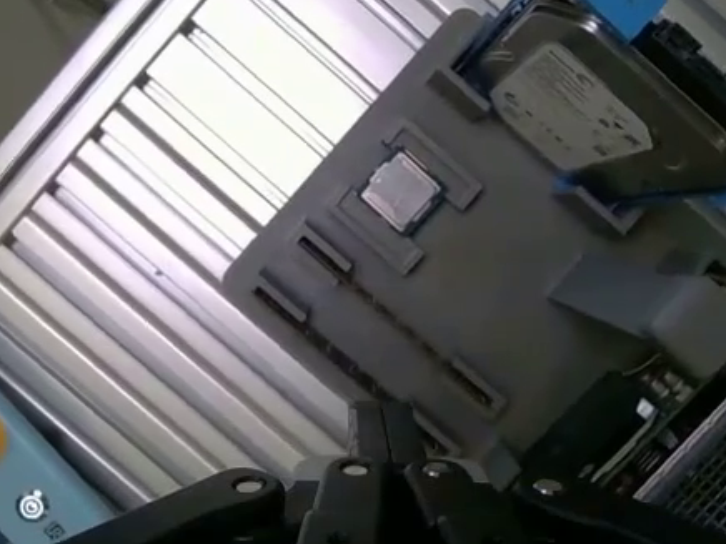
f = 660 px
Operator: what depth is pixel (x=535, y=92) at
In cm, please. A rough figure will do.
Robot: Estimated at 29 cm.
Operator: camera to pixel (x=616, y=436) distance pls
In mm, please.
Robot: Roughly 306 mm.
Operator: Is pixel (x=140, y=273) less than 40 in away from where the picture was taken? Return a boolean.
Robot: True
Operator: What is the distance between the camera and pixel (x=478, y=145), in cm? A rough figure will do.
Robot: Looks like 36 cm.
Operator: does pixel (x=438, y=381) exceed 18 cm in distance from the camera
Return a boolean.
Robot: True
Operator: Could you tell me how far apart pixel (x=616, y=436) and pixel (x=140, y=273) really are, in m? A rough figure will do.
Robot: approx 0.26 m
